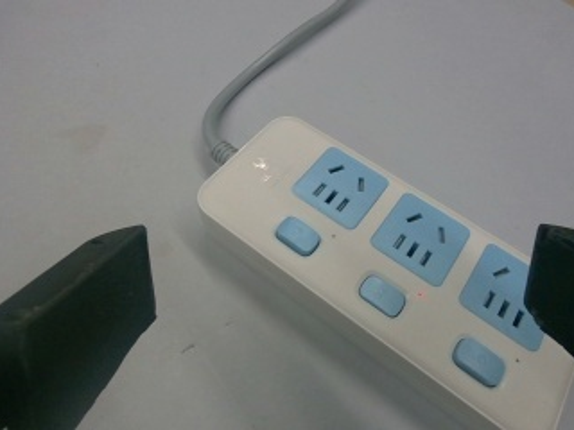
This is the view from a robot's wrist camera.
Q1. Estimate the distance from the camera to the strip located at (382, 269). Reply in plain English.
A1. 159 millimetres or so.

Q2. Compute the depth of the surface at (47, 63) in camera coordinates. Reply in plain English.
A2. About 255 millimetres from the camera.

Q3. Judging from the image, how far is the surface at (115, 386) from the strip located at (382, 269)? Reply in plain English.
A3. Straight line: 120 millimetres.

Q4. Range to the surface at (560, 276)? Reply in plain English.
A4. 79 millimetres or so.

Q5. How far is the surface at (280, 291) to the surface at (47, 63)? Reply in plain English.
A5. Estimated: 214 millimetres.

